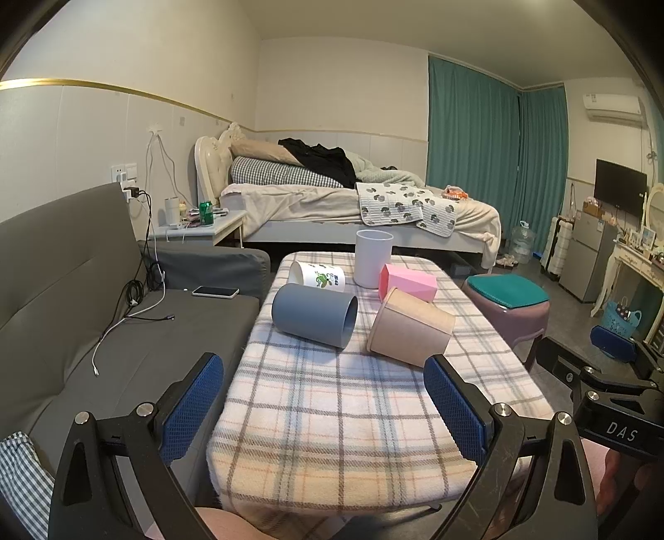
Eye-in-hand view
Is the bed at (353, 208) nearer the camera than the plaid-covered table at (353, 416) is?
No.

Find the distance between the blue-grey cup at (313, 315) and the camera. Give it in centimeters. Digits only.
30.9

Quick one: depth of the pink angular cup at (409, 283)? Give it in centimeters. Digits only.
41.3

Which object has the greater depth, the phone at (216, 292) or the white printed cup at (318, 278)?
phone

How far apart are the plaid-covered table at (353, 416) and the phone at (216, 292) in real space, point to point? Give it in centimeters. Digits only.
74.1

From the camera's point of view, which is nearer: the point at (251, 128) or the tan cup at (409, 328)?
tan cup at (409, 328)

